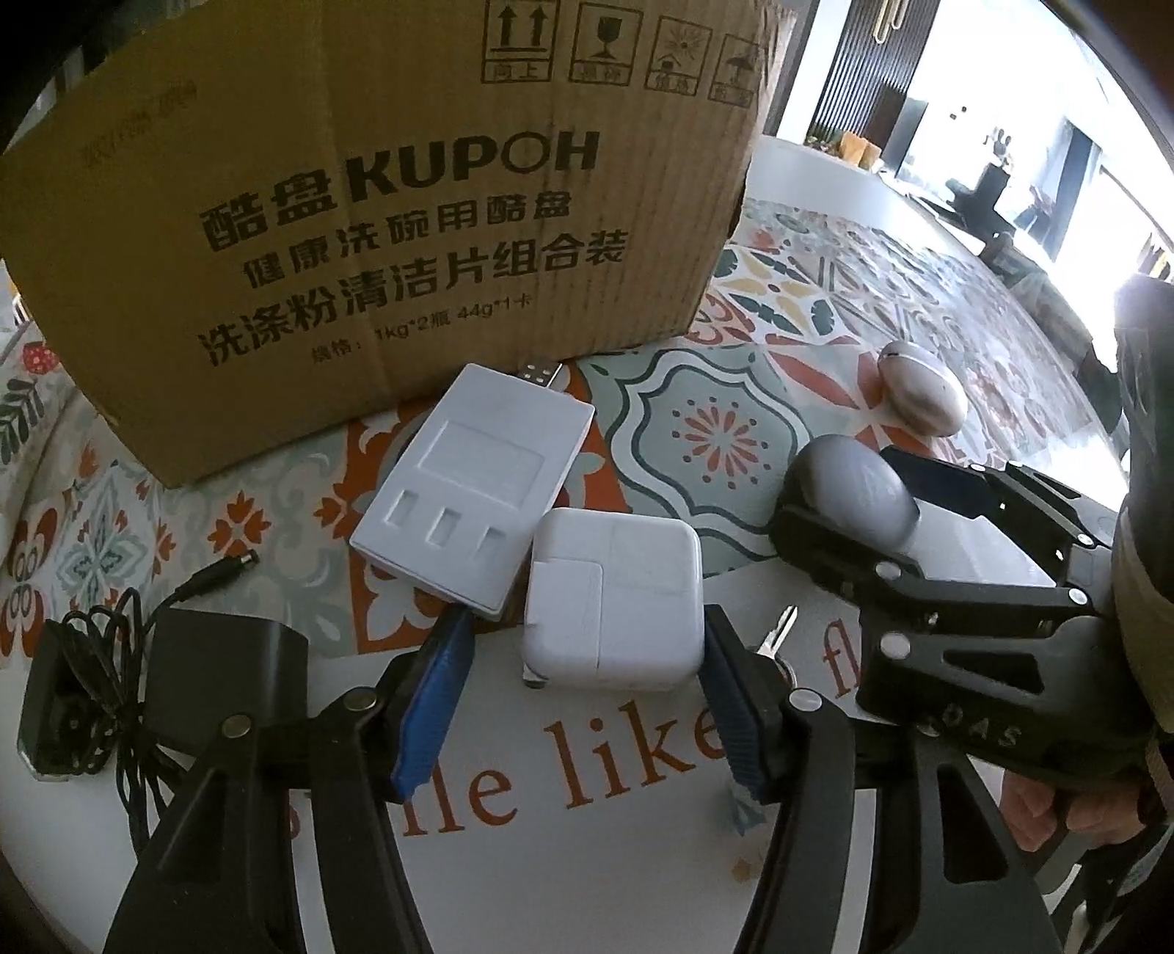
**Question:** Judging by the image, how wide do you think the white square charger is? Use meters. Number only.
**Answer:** 0.042

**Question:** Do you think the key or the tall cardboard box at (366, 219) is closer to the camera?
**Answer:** tall cardboard box

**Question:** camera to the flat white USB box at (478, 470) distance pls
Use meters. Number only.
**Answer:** 0.129

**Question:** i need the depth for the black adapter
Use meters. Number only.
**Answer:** 0.082

